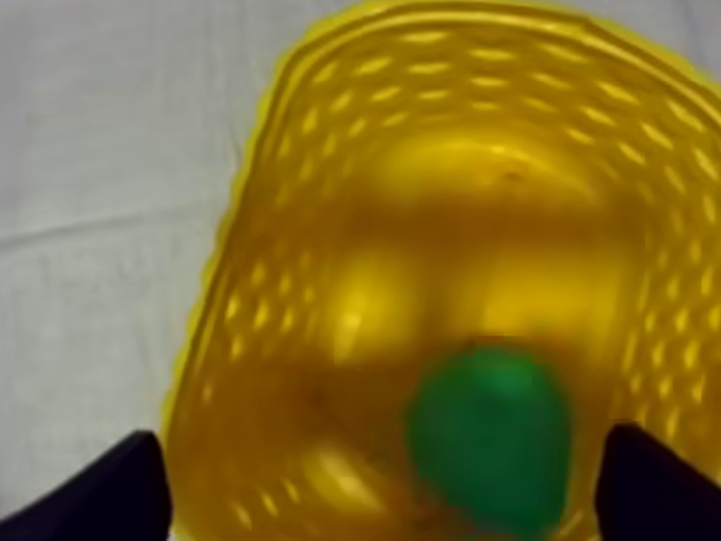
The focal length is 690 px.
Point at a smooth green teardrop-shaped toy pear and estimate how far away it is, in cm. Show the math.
Location: (490, 439)
Endpoints: (428, 375), (566, 497)
Size in the image = √((566 − 428)² + (497 − 375)²) = 184 px
True size ≈ 7.2 cm
Distance from the camera = focal length × true size ÷ size in the image = 690 × 7.2 ÷ 184 = 27.0 cm
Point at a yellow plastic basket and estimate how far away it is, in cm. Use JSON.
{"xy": [714, 181], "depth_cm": 23.6}
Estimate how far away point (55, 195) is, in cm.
31.7
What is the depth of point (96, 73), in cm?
32.2
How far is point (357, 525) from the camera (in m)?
0.261
